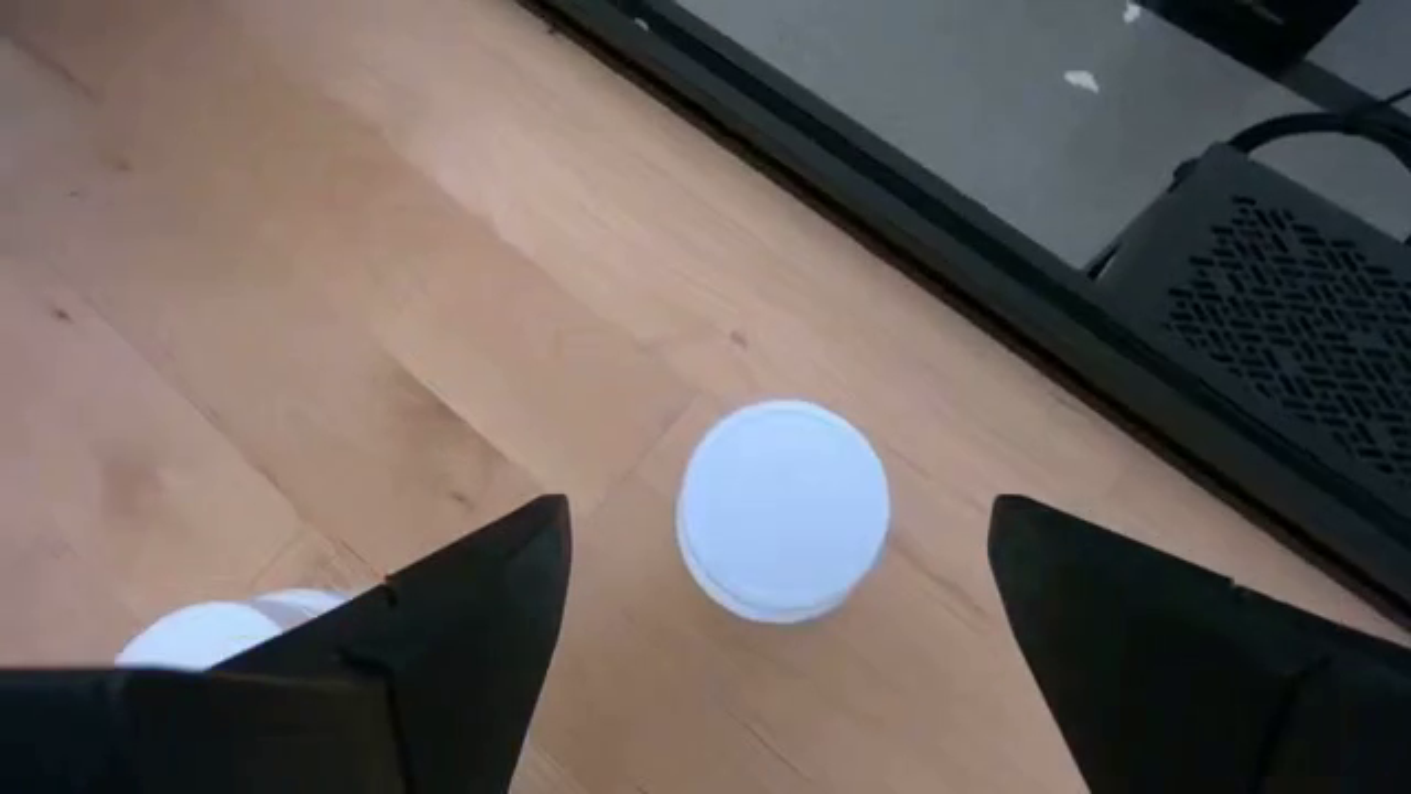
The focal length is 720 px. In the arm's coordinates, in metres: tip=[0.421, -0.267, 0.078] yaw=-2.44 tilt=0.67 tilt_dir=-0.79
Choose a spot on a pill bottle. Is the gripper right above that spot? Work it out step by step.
Pill bottle: at (785, 508)
Where the gripper would land: (775, 530)
Offset right in the picture ≈ 0.002 m
Offset up in the picture ≈ 0.004 m
Picture right, in the arm's axes = (cos(yaw), sin(yaw)) = (cos(-2.44), sin(-2.44)) = (-0.764, -0.645)
Picture up, in the arm's axes = (-sin(yaw), cos(yaw)) = (0.645, -0.764)
Move = offset right * picture right + offset up * picture up = 0.002 * (-0.764, -0.645) + 0.004 * (0.645, -0.764) = (0.001, -0.004) m
New position = tip + move = (0.421, -0.267) + (0.001, -0.004) = (0.422, -0.271) m
Distance to move = sqrt(0.001^2 + (-0.004)^2) = 0.004 m
Lined up (within 0.02 m)? 0.004 < 0.02, so yes
